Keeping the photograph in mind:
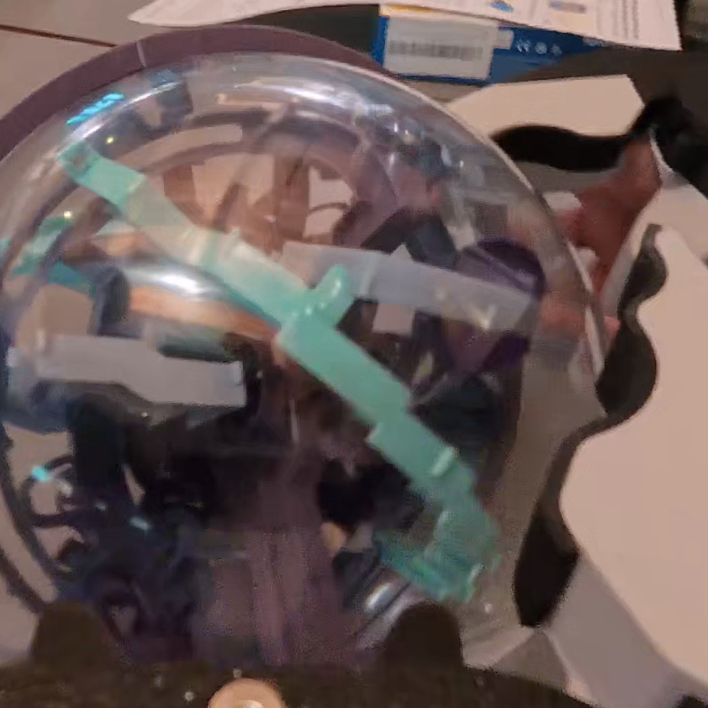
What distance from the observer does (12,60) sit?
1.491ft

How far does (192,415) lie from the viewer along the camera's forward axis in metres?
0.109

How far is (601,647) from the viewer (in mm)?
72

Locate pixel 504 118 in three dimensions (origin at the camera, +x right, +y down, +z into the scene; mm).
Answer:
(45, -75, 211)

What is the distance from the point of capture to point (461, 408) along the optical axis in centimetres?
12.3

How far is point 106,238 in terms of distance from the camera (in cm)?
10.8

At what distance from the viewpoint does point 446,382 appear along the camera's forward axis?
12.1cm

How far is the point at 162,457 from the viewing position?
11.1 cm

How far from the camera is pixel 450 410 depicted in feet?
0.400

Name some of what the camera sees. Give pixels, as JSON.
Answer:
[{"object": "clear maze ball", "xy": [230, 327]}]
